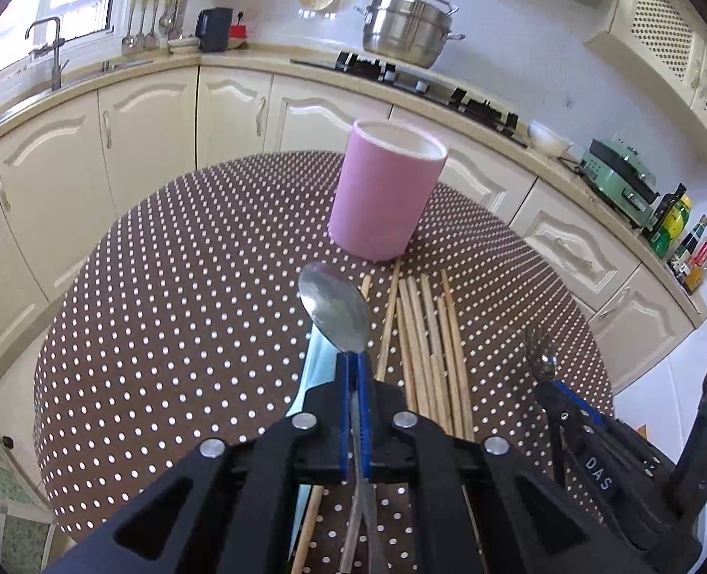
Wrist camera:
<question>Looking at this photo, is the point at (113,277) or the point at (378,132) farther from where the picture was taken?</question>
<answer>the point at (378,132)</answer>
<question>In this image, is the point at (275,284) over 0.095m away from the camera?</question>
<answer>yes</answer>
<question>Give me the range from the camera to the point at (564,339). Report lengths in m.</question>
<answer>Maybe 0.268m.</answer>
<question>Estimate how far from the lens the point at (135,198) is. Report lengths in m.</question>
<answer>Estimated at 0.895m.</answer>
<question>Checking: how far is the point at (259,135) from my camera right now? Report lengths in m.</question>
<answer>Depth: 0.885m.</answer>
<question>From where this photo was taken, how far away is the point at (221,505)? Report lengths in m.</question>
<answer>Somewhere near 0.047m.</answer>
<question>Compute the norm of the vector from the point at (378,132) to the point at (564,339). Report lengths in m.</question>
<answer>Approximately 0.294m.</answer>
